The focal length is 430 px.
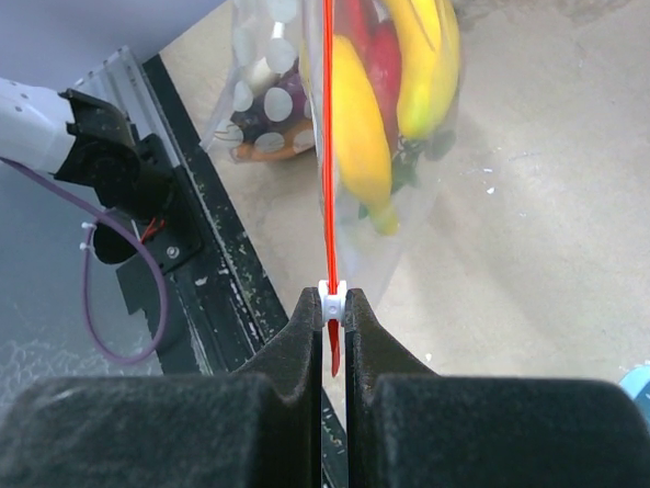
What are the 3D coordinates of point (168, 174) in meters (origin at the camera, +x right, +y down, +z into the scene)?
(-0.193, -0.085, 0.535)

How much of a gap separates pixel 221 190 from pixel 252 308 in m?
0.16

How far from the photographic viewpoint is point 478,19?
0.47 m

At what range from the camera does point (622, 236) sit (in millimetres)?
348

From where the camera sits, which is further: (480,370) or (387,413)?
(480,370)

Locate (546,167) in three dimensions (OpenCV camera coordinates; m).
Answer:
(0.205, -0.071, 0.390)

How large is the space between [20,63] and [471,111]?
2.034 ft

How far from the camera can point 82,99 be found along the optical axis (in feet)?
1.39

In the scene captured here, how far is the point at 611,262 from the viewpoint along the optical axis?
345mm

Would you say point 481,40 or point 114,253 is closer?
point 481,40

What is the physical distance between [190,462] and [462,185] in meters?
0.41

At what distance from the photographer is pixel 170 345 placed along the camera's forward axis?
0.46 m

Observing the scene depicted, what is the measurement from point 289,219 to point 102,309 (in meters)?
0.25

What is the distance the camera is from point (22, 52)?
0.61 m

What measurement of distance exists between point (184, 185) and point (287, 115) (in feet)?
0.63

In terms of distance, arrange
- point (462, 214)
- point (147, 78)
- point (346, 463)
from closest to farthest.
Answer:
point (346, 463), point (462, 214), point (147, 78)

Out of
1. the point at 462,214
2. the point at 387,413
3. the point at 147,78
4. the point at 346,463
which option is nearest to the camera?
the point at 387,413

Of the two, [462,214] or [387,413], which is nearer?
[387,413]

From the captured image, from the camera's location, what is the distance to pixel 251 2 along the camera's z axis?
0.36m

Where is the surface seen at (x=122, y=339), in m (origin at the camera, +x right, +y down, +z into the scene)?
(-0.227, 0.107, 0.485)

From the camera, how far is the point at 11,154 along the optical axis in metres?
0.37

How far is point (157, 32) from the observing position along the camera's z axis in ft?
2.19

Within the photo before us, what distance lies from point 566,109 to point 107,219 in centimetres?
46.2
